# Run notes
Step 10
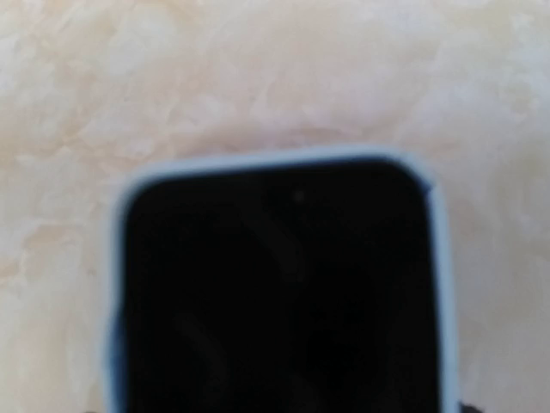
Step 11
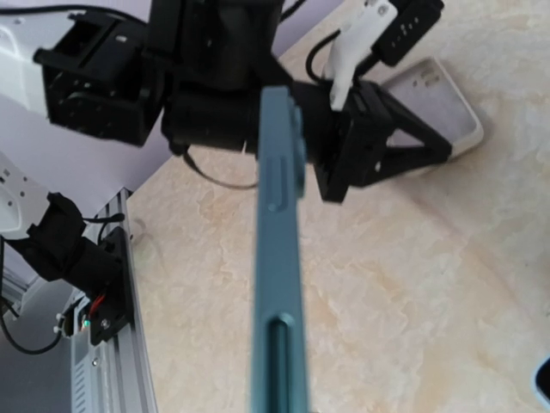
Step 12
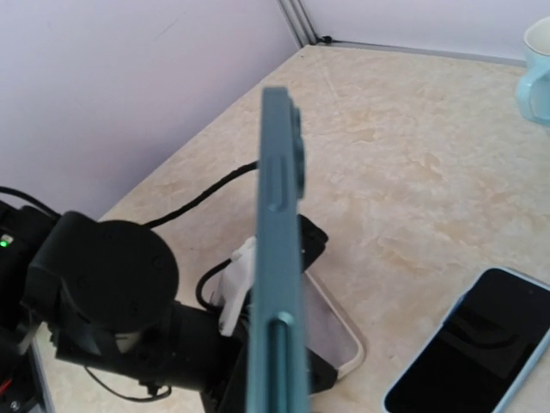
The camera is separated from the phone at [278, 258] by 7cm.
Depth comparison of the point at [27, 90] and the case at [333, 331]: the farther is the point at [27, 90].
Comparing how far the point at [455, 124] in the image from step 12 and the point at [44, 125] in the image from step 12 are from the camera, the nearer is the point at [455, 124] in the image from step 12.
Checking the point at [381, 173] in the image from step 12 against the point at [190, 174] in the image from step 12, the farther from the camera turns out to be the point at [190, 174] in the image from step 12.
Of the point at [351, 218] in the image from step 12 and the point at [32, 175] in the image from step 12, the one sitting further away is the point at [32, 175] in the image from step 12.
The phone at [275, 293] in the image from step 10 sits 10cm from the camera.
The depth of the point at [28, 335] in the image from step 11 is 63cm.
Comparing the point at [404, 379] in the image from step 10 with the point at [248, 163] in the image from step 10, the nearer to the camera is the point at [404, 379] in the image from step 10.
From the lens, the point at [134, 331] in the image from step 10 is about 11cm away.
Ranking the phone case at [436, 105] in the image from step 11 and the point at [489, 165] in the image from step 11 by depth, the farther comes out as the phone case at [436, 105] in the image from step 11.
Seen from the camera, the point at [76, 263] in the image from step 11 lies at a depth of 51cm.
